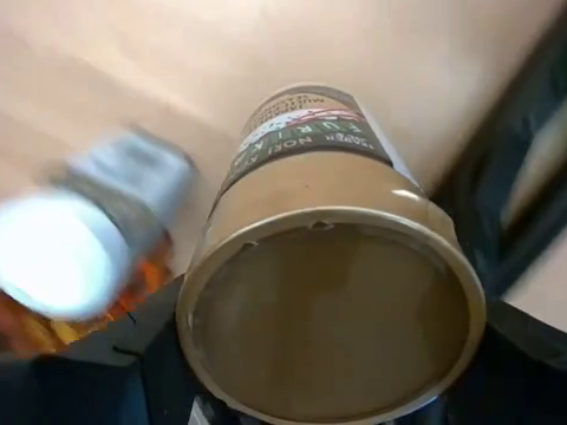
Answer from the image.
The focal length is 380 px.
Out of the spot at [460, 354] and the spot at [215, 151], the one further from the camera is the spot at [215, 151].
Out of the spot at [476, 115] and the spot at [292, 322], the one further from the camera is the spot at [476, 115].
Out of the spot at [138, 143] and the spot at [332, 164], the one further from the camera is the spot at [138, 143].
A string stretched from the spot at [292, 322] to the spot at [460, 354] would measure 3.6 centimeters.
The distance separating the spot at [215, 151] and the spot at [138, 143] is roughly 4.2 centimeters.
In this image, the depth of the spot at [551, 141] is roughly 19.9 centimeters.
The real-world distance between the spot at [332, 164] and the spot at [551, 141] is approximately 18.2 centimeters.
